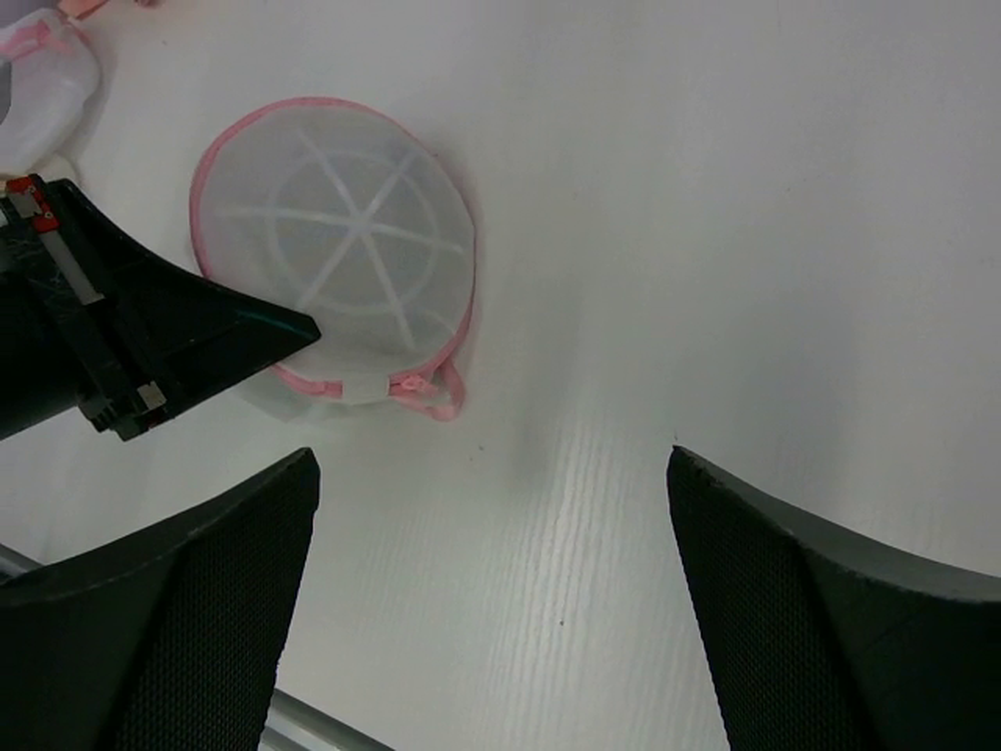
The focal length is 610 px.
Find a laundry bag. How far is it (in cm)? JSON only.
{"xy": [337, 235], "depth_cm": 30.0}
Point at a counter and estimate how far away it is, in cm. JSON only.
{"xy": [751, 188], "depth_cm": 29.6}
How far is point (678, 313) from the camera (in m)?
0.300
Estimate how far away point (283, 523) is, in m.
0.125
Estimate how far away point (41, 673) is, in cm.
6.0
